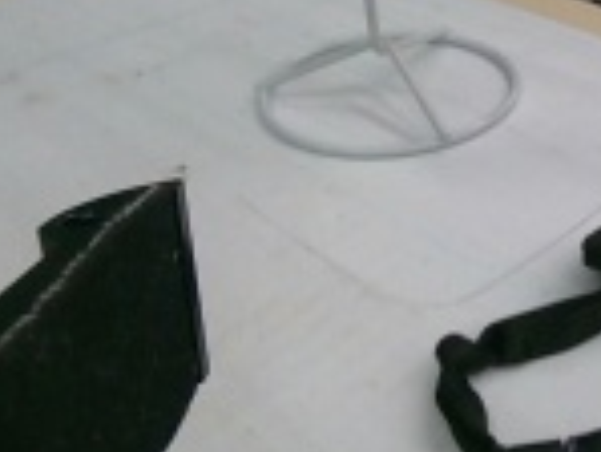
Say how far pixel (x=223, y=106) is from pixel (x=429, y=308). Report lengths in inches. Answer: 7.9 in.
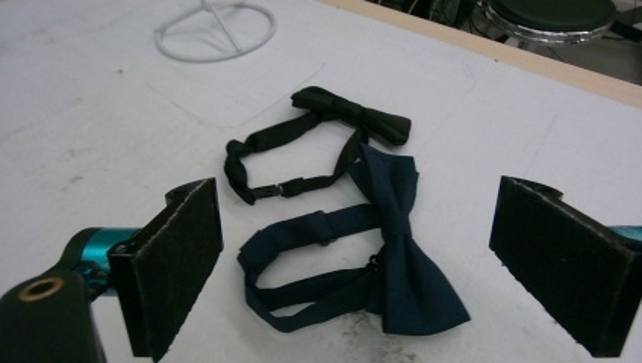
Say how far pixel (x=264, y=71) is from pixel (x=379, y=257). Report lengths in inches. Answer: 8.9 in.
